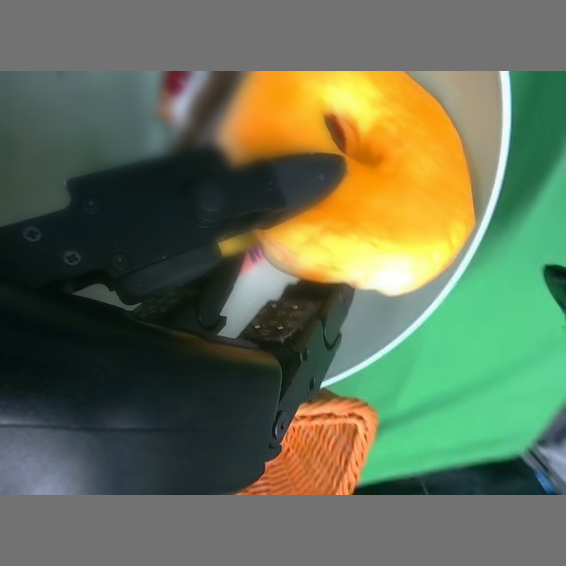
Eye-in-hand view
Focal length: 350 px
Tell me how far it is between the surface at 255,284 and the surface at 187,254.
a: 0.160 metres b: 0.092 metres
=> a
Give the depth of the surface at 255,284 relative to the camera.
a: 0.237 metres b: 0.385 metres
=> a
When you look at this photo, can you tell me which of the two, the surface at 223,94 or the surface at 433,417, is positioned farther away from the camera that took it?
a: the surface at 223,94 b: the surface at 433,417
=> b
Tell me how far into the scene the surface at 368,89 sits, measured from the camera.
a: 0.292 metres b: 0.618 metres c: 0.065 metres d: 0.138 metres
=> d
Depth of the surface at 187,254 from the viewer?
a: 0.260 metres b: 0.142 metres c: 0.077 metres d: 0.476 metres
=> c
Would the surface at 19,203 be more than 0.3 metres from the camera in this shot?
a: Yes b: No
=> b
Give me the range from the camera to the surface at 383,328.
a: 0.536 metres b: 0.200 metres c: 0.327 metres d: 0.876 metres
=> b
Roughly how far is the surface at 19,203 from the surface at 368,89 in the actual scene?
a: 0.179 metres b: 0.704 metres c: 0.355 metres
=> a
